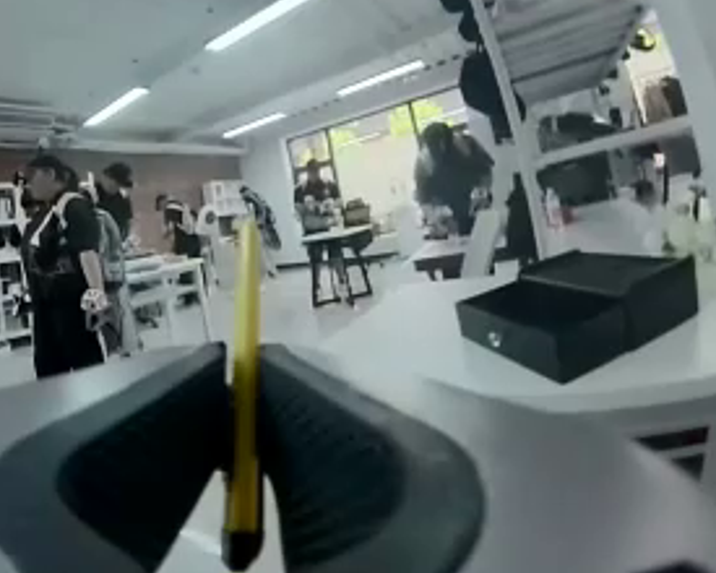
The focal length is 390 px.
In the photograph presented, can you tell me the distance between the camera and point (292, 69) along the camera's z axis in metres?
4.43

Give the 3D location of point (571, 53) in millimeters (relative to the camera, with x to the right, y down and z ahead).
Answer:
(1026, -947, 1526)

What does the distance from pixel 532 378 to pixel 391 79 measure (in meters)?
5.10

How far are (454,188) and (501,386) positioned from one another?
2.13 m

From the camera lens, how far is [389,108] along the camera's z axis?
4869 mm

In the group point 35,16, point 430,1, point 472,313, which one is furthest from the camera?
point 430,1

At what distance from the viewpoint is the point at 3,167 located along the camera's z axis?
3.25 m

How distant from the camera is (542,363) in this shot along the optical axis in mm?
517

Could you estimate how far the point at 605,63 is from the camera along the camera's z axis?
184.9 cm

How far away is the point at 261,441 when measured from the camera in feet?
0.37

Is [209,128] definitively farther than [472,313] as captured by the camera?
Yes

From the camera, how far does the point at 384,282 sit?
4.97 meters

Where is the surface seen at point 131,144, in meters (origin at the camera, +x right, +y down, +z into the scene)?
(-2.885, -1.703, 4.199)

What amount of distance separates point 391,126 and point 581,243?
3.69 m

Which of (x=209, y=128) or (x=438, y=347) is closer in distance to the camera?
(x=438, y=347)

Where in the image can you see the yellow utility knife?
[240,371]

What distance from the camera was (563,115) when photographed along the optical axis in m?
2.09

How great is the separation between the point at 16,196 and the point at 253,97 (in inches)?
128.86
